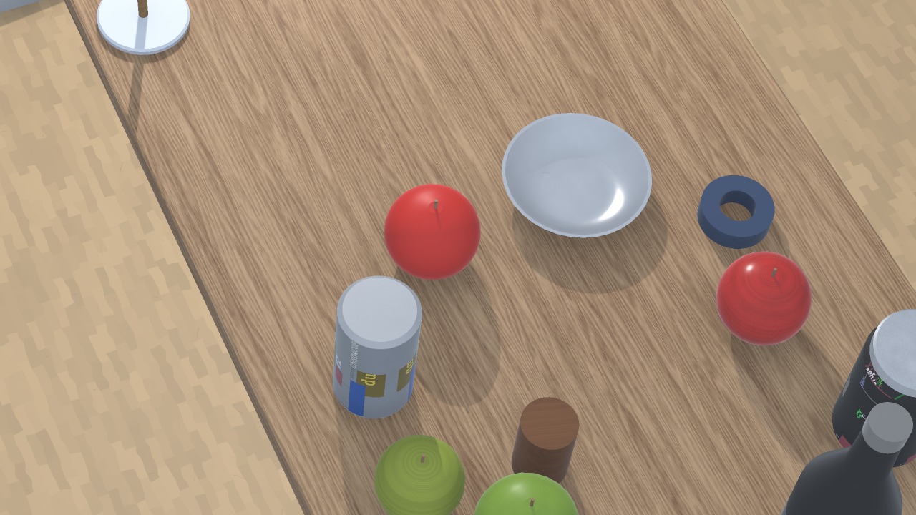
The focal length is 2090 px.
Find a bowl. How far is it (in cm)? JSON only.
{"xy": [577, 175], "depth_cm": 184.0}
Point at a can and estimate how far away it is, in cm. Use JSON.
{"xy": [376, 346], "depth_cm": 159.9}
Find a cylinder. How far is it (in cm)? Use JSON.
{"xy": [545, 438], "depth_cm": 162.5}
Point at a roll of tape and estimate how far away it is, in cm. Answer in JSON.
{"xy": [728, 227], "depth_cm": 180.6}
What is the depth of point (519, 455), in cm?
165.5
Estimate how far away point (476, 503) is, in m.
1.668
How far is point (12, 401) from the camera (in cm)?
272.5
